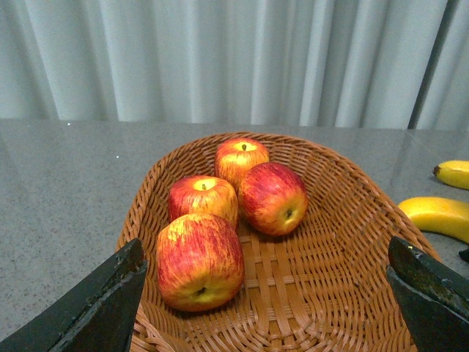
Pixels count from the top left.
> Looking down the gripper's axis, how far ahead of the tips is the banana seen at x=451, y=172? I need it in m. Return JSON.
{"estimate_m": 0.290}
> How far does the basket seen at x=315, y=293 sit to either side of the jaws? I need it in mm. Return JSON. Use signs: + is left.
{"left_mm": -61}
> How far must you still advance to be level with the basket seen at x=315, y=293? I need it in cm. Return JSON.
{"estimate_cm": 9.0}
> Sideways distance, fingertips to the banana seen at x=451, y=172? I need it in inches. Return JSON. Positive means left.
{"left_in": -12.1}
